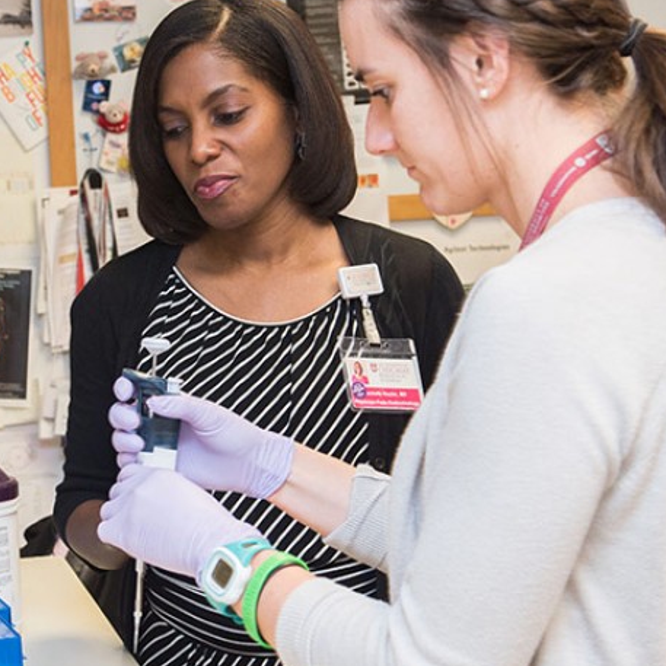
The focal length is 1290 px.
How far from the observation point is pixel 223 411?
1371 mm

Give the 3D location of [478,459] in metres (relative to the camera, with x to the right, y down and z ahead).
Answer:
(0.09, 0.08, 0.81)

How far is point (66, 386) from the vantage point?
2950 mm

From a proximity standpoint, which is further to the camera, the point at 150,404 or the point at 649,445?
the point at 150,404

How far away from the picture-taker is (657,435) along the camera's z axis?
819mm

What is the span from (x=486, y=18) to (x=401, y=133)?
0.12 m

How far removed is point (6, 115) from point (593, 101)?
2.22 m

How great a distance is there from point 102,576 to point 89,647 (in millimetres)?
342

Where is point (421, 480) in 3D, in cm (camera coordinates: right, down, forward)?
(6, 10, 90)

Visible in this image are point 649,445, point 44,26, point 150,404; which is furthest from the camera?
point 44,26

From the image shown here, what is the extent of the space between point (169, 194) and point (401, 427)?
0.48 metres

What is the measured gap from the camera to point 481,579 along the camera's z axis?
801 millimetres

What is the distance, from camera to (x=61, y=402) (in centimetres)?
294

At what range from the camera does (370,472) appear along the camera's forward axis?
1201mm

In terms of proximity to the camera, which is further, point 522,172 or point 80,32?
point 80,32

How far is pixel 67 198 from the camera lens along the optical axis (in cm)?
295

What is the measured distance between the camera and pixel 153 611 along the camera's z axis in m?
1.70

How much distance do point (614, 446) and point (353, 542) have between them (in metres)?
0.42

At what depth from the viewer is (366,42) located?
37.7 inches

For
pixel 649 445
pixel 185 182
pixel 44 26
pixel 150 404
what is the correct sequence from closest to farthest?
pixel 649 445 < pixel 150 404 < pixel 185 182 < pixel 44 26

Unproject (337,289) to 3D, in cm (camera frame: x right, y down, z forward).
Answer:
(1, -6, 178)

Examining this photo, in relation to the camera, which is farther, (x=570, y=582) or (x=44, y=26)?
(x=44, y=26)

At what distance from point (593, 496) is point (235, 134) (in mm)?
1053
